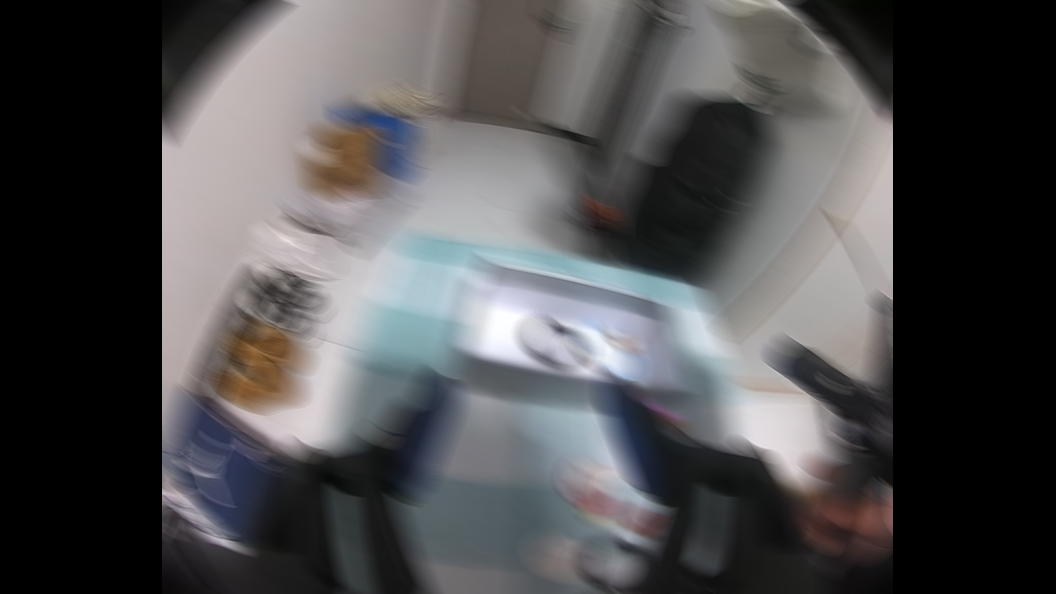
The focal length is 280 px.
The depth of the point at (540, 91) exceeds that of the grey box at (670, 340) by one hundred fifty-four centimetres.
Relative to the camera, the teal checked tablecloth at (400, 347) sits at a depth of twenty-three centimetres.
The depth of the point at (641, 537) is seventeen centimetres.
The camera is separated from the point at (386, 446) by seven centimetres.
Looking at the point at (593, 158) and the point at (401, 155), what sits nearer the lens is the point at (401, 155).
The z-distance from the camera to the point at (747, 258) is forty-one centimetres.
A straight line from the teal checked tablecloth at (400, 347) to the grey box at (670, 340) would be twenty-five centimetres long.
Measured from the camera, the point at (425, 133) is one hundred twenty-one centimetres away.
